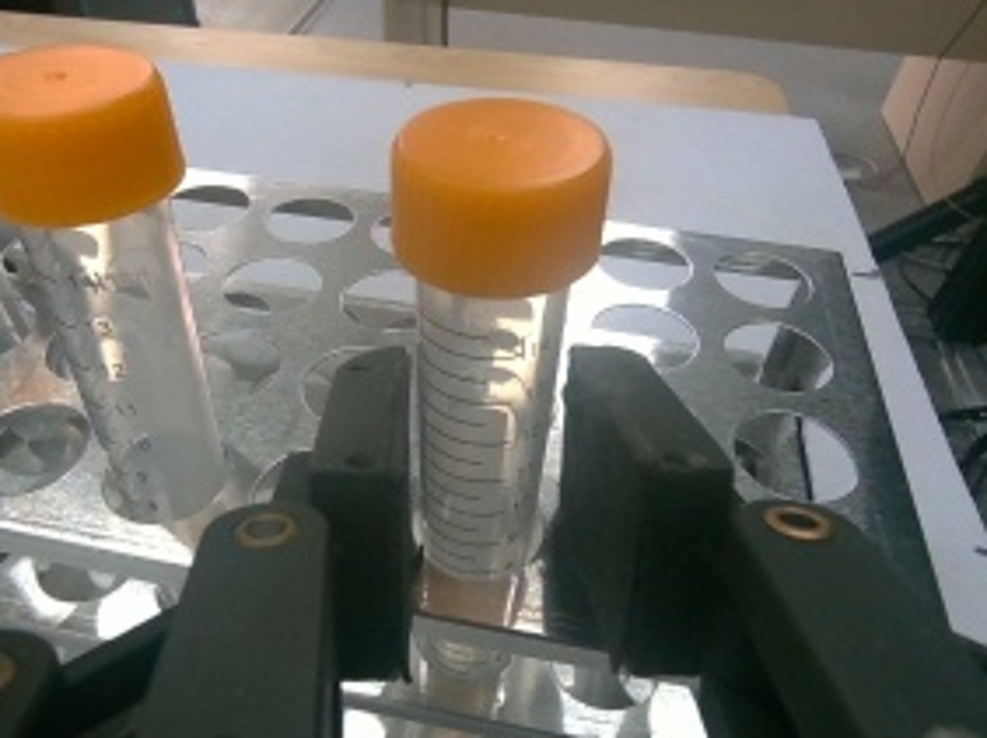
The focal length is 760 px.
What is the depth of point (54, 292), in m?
0.09
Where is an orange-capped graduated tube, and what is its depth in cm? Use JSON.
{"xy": [61, 110], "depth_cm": 7.0}
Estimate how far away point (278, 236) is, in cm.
16.0
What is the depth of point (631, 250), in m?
0.16
